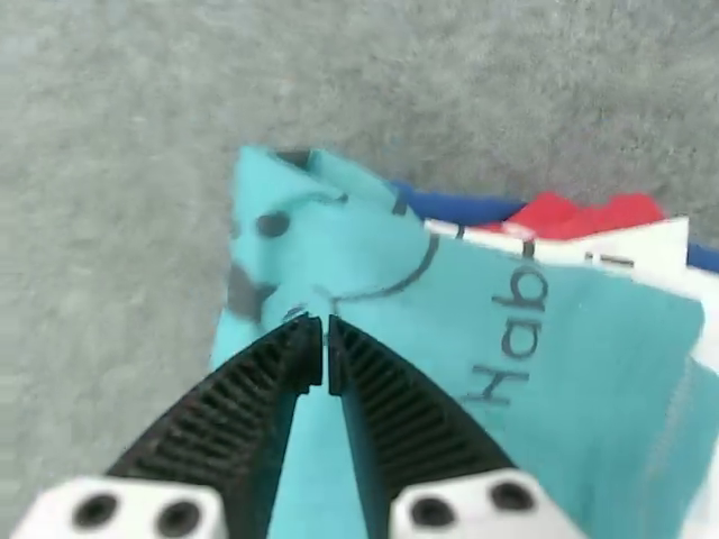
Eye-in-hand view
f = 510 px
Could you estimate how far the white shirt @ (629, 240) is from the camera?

Approximately 0.176 m

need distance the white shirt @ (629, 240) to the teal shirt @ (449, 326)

Approximately 0.074 m

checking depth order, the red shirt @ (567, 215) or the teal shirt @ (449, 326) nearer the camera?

The teal shirt

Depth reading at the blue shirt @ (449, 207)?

Approximately 0.200 m

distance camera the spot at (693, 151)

Approximately 0.220 m

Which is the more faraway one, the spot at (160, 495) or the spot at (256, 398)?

The spot at (256, 398)

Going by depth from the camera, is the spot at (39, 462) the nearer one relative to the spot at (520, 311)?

No

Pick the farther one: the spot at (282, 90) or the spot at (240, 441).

The spot at (282, 90)

